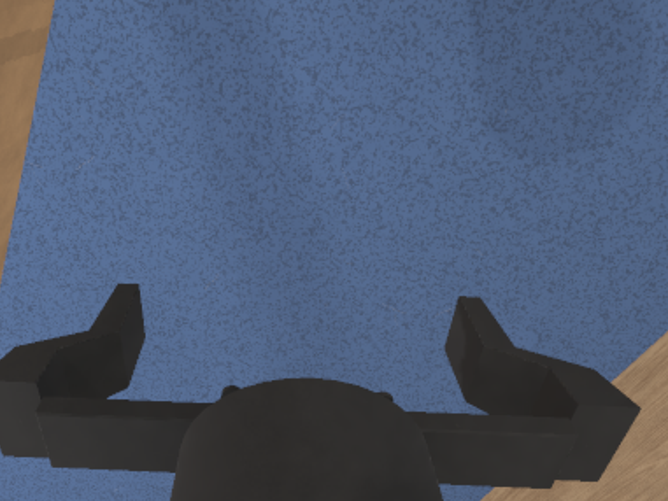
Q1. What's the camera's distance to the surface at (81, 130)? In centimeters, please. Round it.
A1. about 34 centimeters

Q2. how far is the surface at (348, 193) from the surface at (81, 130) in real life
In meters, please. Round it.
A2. about 0.20 meters

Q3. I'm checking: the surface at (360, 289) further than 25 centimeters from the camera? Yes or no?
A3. yes

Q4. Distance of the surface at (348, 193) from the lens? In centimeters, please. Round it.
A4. about 38 centimeters

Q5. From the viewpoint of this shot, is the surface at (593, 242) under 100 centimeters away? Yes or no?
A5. yes

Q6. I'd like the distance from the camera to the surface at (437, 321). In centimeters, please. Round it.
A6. about 44 centimeters

